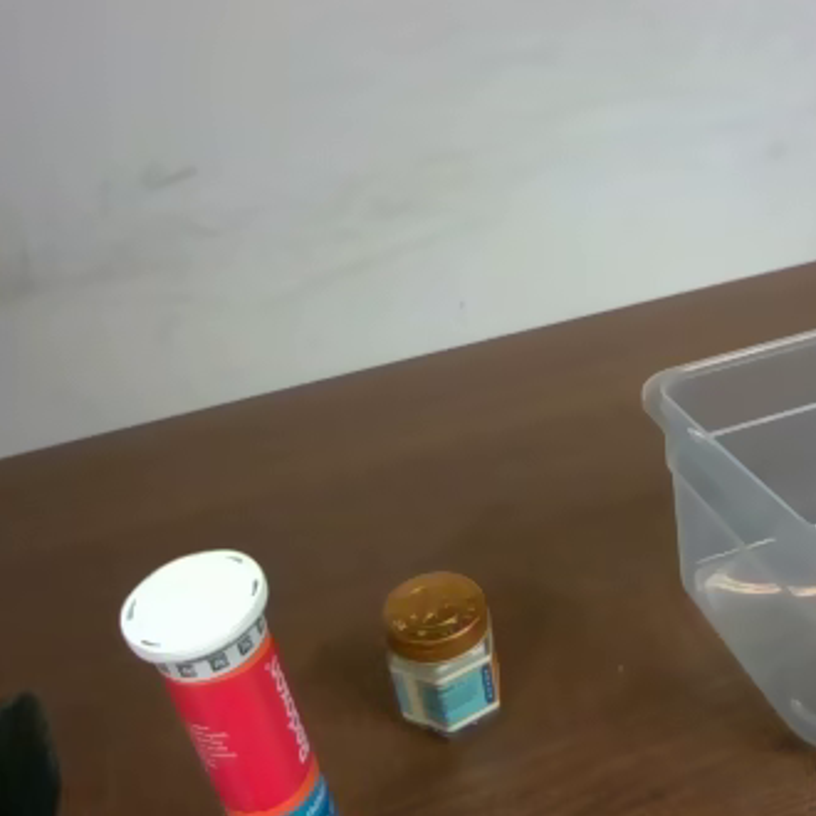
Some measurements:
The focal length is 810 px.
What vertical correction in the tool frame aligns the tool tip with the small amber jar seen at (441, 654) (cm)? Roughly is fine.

12 centimeters down

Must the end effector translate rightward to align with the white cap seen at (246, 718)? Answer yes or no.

No

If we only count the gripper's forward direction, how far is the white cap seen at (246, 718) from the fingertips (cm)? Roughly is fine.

7 centimeters

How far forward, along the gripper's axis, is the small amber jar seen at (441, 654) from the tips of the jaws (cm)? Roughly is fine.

15 centimeters

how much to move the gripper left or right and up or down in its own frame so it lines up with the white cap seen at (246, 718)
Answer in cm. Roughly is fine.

5 centimeters left, then 6 centimeters down

